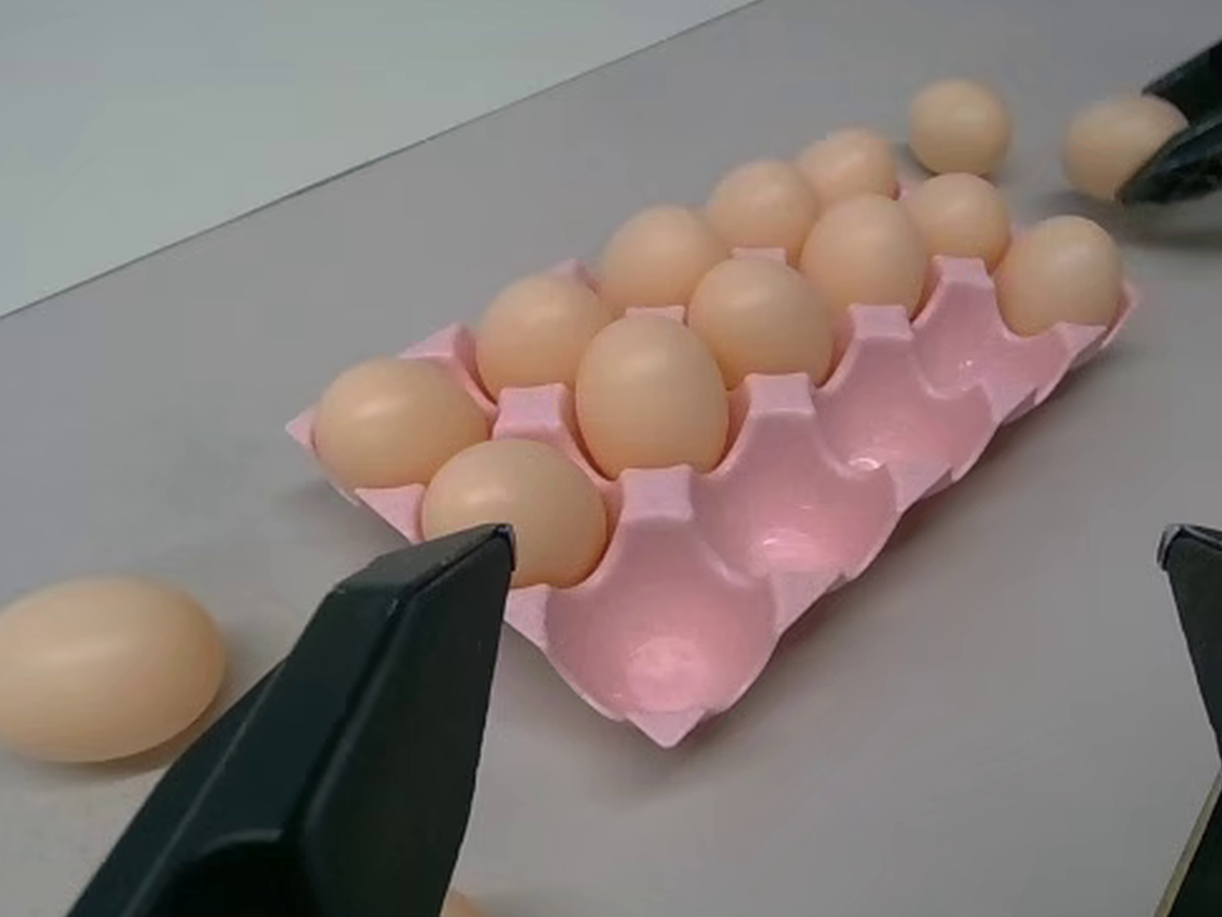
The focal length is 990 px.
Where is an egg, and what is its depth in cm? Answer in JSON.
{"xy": [91, 670], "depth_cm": 19.2}
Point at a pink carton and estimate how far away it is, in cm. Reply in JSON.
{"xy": [722, 557], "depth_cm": 23.3}
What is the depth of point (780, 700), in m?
0.230
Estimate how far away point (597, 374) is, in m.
0.240
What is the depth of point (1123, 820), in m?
0.213
